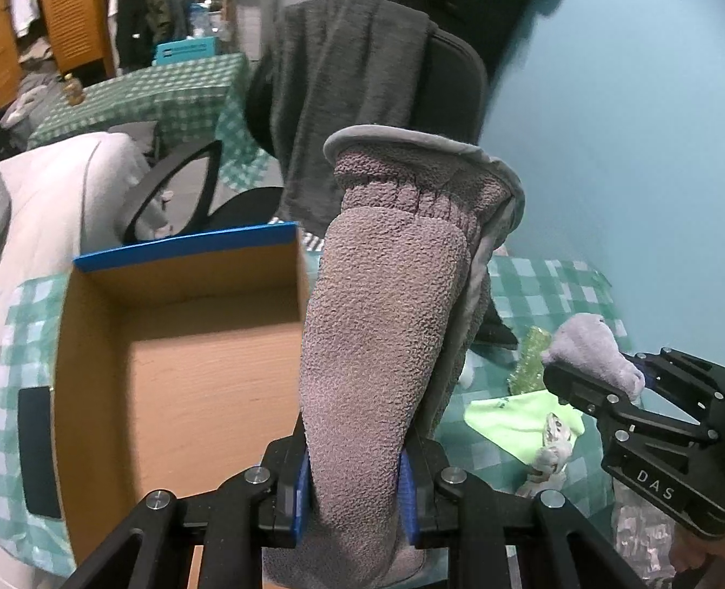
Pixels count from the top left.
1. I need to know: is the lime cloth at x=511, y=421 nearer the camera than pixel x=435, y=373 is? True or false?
false
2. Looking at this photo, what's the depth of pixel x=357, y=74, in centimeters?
It's about 49 cm away.
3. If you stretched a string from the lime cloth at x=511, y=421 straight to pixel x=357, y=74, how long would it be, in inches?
Straight line: 23 in.
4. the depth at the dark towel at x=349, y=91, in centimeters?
About 51 cm from the camera.
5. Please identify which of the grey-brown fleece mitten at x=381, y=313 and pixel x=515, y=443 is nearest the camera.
Pretty sure it's the grey-brown fleece mitten at x=381, y=313.
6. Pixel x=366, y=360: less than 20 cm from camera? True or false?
true
